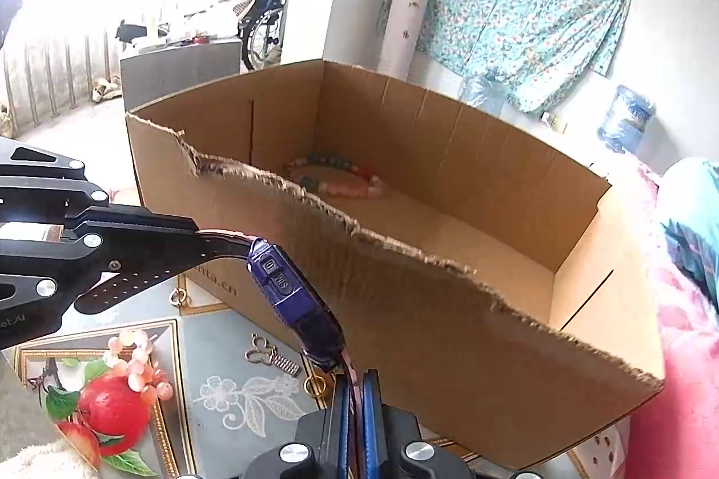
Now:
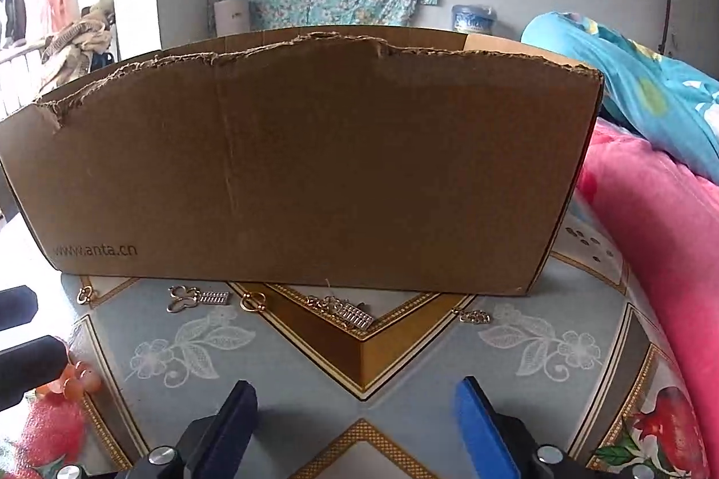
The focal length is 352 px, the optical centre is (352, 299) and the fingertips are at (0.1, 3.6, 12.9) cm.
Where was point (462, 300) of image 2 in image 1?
[467, 455]
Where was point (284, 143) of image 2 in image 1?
[386, 311]
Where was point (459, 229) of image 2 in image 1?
[488, 417]
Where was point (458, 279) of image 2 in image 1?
[473, 442]
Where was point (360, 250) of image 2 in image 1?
[411, 394]
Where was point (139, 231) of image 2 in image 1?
[242, 283]
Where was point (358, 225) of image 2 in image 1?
[417, 381]
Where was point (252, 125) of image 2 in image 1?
[367, 287]
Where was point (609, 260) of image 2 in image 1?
[606, 464]
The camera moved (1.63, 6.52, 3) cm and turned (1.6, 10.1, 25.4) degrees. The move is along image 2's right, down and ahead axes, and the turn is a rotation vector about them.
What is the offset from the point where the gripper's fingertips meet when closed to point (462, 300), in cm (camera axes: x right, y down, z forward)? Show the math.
Same point in image 1: (467, 455)
Lens distortion: too large to triangulate
Estimated depth ≈ 16.4 cm
Right of the camera ≈ 5.3 cm
Down from the camera ≈ 0.0 cm
From the fingertips = (right, down, depth) − fingertips = (5.3, 0.0, 16.4) − (0.1, 3.6, 12.9) = (5.2, -3.6, 3.5) cm
Between the fingers? no
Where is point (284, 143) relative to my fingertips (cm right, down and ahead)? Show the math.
Same point in image 1: (386, 311)
Lens distortion: too large to triangulate
Estimated depth ≈ 11.6 cm
Right of the camera ≈ -2.5 cm
Down from the camera ≈ -5.6 cm
From the fingertips = (right, down, depth) − fingertips = (-2.5, -5.6, 11.6) − (0.1, 3.6, 12.9) = (-2.6, -9.2, -1.3) cm
Between the fingers? no
